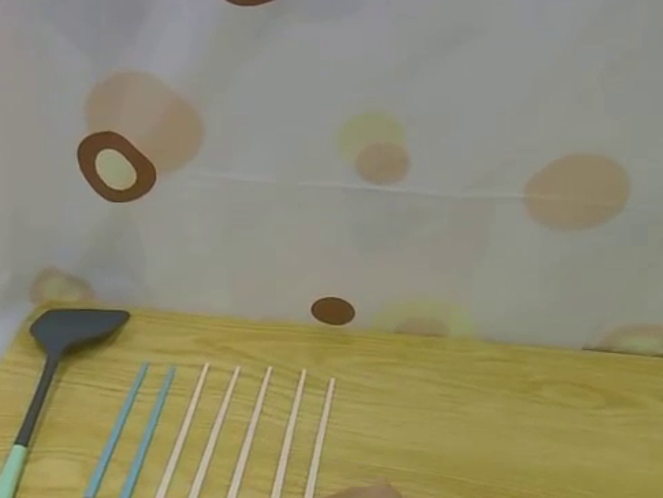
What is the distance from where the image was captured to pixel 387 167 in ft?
1.851

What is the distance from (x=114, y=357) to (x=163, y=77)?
0.303m

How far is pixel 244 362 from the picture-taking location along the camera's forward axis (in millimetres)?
646

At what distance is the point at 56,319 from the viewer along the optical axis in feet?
2.251

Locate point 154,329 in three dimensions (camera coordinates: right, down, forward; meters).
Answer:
(-0.183, 0.092, 0.683)

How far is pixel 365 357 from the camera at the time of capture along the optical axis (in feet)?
2.148

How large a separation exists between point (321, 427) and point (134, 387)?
186mm

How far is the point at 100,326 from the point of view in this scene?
0.684 m

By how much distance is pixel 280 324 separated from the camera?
0.683 m

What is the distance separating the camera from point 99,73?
0.530 meters

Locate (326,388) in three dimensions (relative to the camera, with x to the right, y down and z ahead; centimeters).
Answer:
(-0.4, 14.3, 61.8)

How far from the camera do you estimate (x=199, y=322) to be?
27.17 inches

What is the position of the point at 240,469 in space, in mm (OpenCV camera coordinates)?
(-76, 205, 541)

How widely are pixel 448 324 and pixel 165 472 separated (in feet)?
1.024

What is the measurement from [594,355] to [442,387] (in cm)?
15.2

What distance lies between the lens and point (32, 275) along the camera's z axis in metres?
0.678
